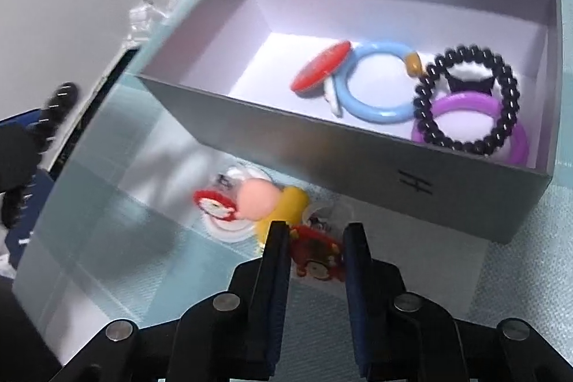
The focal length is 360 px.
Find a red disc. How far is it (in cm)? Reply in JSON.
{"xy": [330, 58], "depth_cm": 18.3}
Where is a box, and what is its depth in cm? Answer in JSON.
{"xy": [223, 71], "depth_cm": 21.5}
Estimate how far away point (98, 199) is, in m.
0.210
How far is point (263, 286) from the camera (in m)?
0.086
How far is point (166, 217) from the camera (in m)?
0.187
